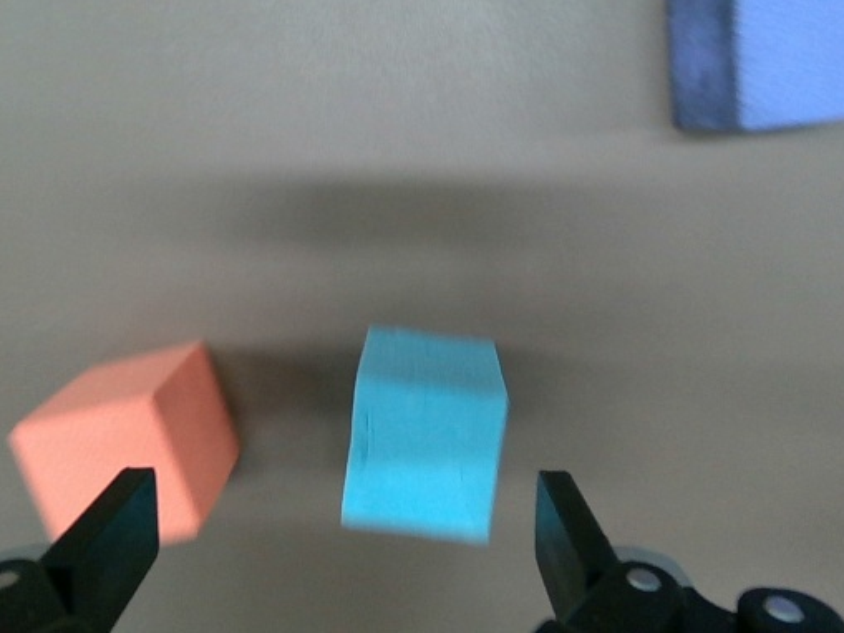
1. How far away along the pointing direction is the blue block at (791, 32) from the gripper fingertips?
0.054 m or so.
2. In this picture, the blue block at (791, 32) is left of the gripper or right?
Looks like right.
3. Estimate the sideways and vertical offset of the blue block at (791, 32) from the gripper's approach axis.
Shift 0.141 m right and 0.126 m up.
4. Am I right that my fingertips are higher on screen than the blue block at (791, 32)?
No.
